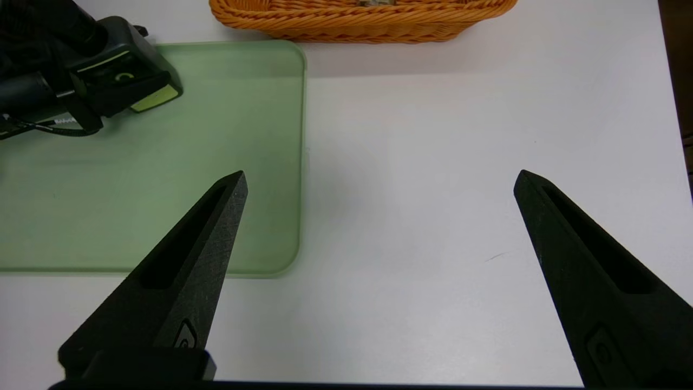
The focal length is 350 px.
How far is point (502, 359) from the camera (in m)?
0.340
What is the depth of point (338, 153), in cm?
39.2
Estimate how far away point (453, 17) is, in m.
0.324
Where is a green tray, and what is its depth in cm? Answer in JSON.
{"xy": [99, 190], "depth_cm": 39.8}
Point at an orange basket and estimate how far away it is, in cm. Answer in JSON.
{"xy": [306, 20], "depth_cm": 32.9}
